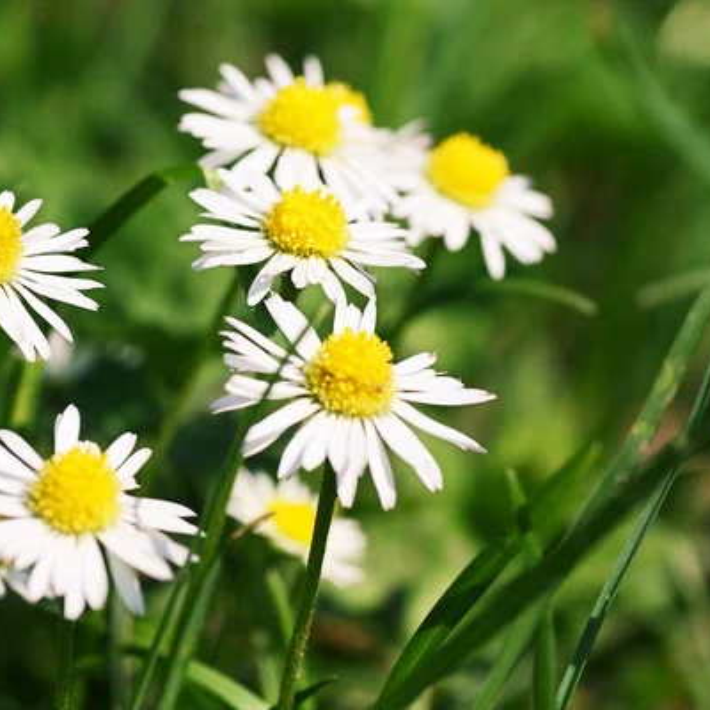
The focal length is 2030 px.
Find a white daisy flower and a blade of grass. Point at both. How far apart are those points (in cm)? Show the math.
White daisy flower: pixel (339, 398), depth ≈ 16.7 cm
Blade of grass: pixel (597, 496), depth ≈ 17.0 cm
Offset in the image plane ≈ 2.3 cm
Depth offset = 17.0 − 16.7 = 0.3 cm
Total distance = √(offset in the image plane² + depth offset²) = √(2.3² + 0.3²) = 2.3 cm
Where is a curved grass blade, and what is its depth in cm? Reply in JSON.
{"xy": [483, 572], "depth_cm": 16.9}
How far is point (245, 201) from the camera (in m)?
0.184
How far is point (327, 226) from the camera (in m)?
0.181
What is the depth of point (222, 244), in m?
0.177
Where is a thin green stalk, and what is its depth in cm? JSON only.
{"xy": [215, 538], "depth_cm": 16.5}
